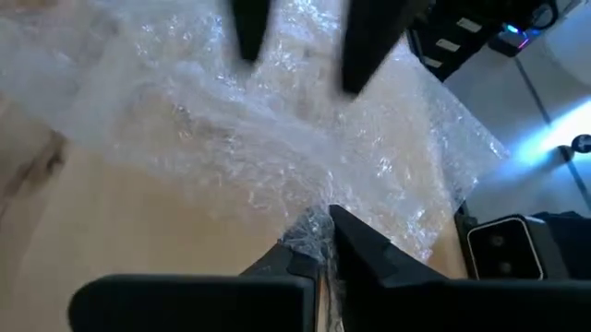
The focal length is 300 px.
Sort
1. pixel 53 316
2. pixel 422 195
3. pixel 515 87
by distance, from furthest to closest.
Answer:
pixel 515 87, pixel 422 195, pixel 53 316

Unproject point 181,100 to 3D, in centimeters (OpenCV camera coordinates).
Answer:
(-7.8, -4.6, 19.9)

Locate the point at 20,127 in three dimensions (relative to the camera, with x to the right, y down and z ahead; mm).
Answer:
(-153, -22, 163)

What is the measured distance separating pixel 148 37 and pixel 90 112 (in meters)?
0.071

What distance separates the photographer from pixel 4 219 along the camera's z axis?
0.142m

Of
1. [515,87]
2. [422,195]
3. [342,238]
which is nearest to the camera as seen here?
[342,238]

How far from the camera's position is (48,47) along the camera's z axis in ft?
0.626

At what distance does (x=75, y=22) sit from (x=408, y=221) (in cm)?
27.6

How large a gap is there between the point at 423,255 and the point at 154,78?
0.225 m

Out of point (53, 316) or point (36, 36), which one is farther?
point (36, 36)

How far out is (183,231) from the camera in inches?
6.60

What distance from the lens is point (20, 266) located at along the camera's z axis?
0.135 meters

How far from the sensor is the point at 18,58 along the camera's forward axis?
181mm

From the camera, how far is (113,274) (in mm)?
146

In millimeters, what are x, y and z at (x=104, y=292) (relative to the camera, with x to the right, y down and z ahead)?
(-24, 16, 37)

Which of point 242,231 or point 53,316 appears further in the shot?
point 242,231

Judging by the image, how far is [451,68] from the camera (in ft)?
1.947

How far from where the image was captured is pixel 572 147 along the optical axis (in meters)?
1.865

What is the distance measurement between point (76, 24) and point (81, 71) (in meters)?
0.042

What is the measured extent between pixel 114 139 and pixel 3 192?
0.183 feet

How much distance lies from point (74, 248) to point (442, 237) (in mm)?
239

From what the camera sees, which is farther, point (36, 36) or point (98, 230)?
point (36, 36)

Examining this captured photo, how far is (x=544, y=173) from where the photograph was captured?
164.1cm
